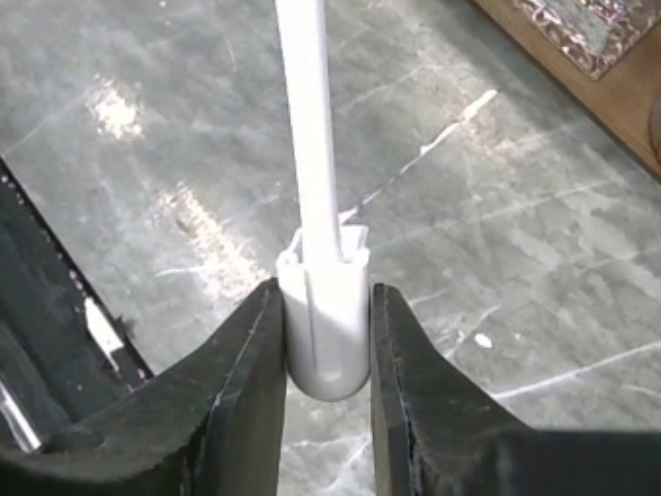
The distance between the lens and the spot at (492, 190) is thirty-five centimetres.
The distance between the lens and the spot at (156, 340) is thirty-eight centimetres.
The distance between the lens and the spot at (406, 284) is thirty-six centimetres.
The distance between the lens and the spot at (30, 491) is five centimetres.
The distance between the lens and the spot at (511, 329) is thirty-five centimetres.
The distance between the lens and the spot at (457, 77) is thirty-six centimetres.
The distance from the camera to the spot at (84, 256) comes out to thirty-nine centimetres.
